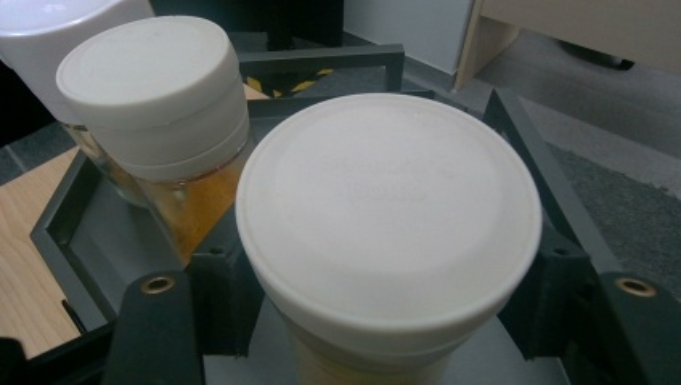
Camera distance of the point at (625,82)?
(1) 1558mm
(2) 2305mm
(1) 1558mm
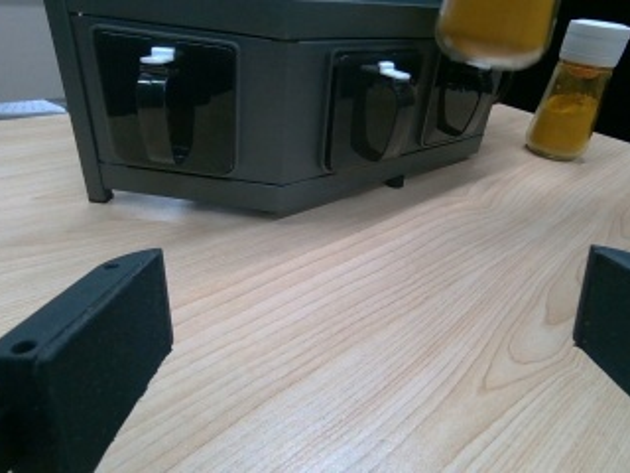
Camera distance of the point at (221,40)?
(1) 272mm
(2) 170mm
(1) 272mm
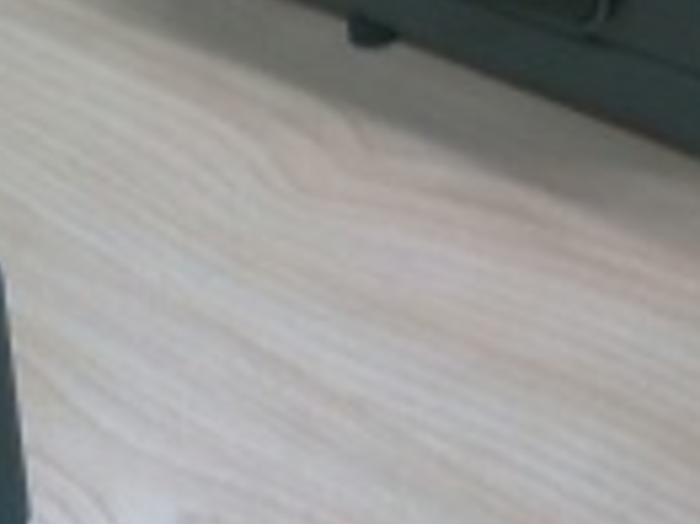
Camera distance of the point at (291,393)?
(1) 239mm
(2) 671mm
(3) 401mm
(1) 239mm
